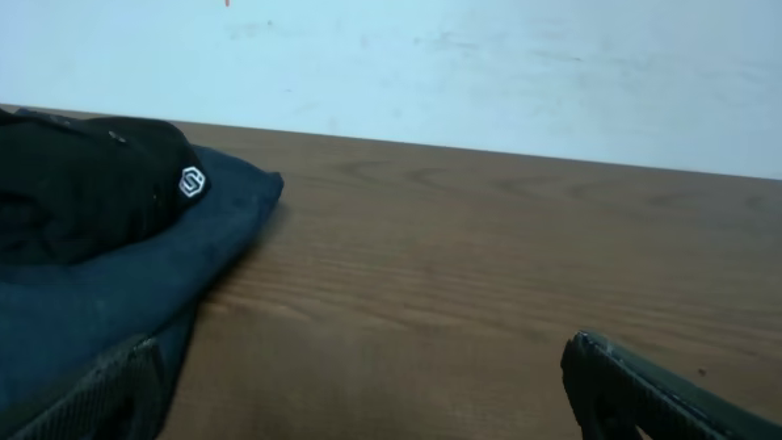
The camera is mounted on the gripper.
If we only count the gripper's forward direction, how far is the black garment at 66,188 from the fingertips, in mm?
143 mm
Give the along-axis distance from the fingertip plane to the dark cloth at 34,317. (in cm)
8.7 cm
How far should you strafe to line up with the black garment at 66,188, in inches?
left 6.5 in
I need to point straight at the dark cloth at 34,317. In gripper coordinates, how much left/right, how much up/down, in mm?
left 158 mm / down 66 mm
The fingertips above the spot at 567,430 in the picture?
yes
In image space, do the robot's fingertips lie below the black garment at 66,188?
yes
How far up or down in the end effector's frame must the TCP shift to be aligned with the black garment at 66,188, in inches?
down 0.9 in
